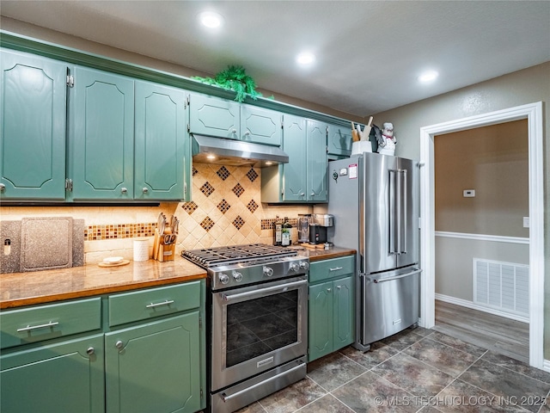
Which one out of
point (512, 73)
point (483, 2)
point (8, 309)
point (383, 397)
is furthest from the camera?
point (512, 73)

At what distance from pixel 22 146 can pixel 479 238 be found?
476 centimetres

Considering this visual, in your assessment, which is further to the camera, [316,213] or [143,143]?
[316,213]

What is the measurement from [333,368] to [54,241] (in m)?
2.37

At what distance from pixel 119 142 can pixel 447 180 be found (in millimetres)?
4194

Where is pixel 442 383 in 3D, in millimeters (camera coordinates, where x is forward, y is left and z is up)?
(2201, -1307, -1381)

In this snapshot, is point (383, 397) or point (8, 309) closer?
point (8, 309)

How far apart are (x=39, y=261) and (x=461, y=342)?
147 inches

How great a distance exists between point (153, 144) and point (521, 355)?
145 inches

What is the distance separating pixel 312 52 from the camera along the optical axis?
2.24 meters

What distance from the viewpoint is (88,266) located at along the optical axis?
199 cm

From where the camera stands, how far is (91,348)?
148 cm

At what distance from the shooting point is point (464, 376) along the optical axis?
2291 millimetres

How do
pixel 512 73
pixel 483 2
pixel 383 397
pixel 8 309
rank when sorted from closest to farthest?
pixel 8 309 < pixel 483 2 < pixel 383 397 < pixel 512 73

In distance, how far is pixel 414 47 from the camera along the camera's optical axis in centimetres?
216

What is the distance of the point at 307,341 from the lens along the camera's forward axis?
2.33 m

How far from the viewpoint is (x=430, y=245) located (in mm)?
3182

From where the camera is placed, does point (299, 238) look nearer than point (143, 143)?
No

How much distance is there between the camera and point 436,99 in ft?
10.1

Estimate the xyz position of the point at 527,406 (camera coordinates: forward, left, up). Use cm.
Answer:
(195, -175, -138)

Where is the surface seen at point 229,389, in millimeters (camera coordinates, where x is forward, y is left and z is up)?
(1906, 306, -1237)

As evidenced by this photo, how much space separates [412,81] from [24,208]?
3365 mm

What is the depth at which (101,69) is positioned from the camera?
184 cm
